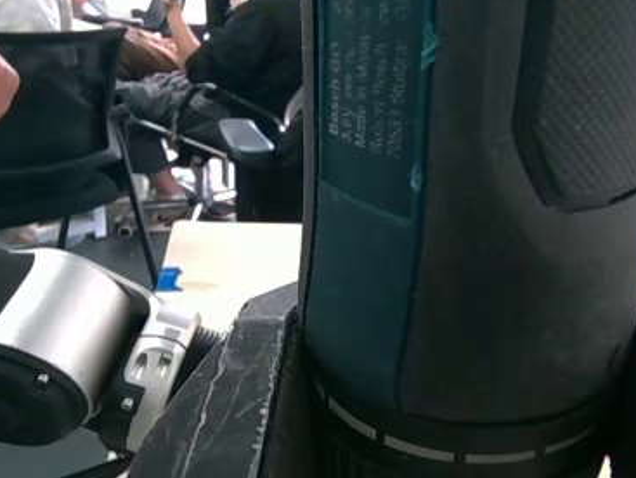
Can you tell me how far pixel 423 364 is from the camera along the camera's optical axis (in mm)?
66

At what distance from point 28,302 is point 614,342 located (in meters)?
0.271

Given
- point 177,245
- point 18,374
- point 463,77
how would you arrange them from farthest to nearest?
point 177,245 → point 18,374 → point 463,77

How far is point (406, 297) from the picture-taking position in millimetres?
63

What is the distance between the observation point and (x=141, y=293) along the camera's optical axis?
32.8cm

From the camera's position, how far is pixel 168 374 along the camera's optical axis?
30.2 centimetres

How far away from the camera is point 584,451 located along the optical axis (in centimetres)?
7.4

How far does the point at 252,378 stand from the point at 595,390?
36 mm

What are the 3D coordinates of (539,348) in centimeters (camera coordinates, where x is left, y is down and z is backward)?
(-2.1, 1.1, -6.4)

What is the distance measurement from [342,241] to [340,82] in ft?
0.050

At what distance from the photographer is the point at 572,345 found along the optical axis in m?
0.065

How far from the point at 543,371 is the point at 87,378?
10.13 inches

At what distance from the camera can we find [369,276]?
65 millimetres

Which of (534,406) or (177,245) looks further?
(177,245)

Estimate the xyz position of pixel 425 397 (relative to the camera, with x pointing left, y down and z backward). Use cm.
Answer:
(-1.1, 1.6, -6.8)

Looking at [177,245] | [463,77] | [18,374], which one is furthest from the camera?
[177,245]

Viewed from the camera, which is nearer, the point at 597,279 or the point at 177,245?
the point at 597,279

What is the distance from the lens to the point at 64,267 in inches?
12.28

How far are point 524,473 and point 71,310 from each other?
259 millimetres

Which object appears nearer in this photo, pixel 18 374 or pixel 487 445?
pixel 487 445

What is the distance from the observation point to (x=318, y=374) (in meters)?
0.077

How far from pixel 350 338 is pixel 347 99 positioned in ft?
0.080

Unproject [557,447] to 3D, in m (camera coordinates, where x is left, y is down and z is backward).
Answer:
(-0.026, 0.022, -0.071)
